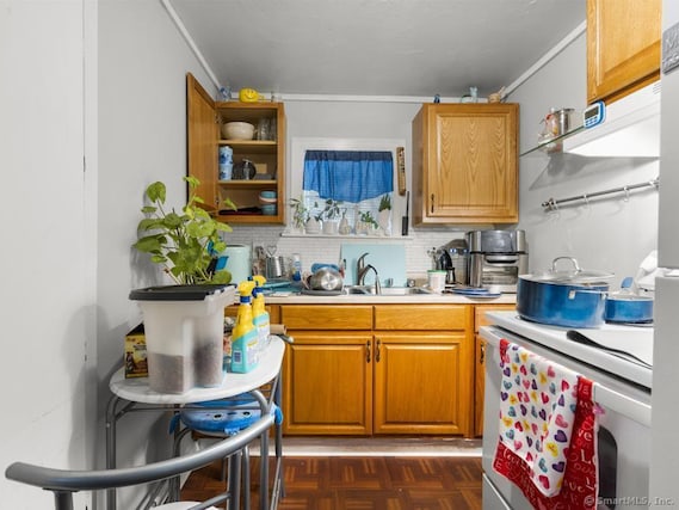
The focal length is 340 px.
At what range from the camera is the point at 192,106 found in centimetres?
198

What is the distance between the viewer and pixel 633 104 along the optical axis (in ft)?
3.44

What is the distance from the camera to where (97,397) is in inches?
45.7

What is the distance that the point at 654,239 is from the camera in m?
1.54

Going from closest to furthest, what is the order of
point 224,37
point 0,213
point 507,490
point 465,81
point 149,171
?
point 0,213, point 507,490, point 149,171, point 224,37, point 465,81

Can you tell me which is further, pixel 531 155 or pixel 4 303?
pixel 531 155

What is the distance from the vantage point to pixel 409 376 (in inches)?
84.6

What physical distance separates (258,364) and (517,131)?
242 centimetres

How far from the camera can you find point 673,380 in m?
0.52

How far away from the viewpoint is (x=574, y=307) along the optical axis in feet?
3.54

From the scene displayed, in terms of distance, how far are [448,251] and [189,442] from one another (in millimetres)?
2210

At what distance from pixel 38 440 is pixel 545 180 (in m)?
2.74

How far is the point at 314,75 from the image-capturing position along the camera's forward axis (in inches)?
97.2

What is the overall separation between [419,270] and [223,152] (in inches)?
69.3

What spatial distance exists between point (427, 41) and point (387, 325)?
1.73 m

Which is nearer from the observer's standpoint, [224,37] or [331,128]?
[224,37]

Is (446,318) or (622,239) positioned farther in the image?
(446,318)

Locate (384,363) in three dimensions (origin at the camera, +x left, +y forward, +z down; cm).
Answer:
(-28, 215, 67)

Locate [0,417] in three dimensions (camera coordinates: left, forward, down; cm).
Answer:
(81, 80, 39)

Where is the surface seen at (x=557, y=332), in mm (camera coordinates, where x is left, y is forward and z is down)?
(-640, 1032, 228)

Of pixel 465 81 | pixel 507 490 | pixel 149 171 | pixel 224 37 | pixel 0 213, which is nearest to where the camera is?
pixel 0 213

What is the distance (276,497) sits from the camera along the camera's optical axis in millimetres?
1530

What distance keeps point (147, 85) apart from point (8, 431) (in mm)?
1384
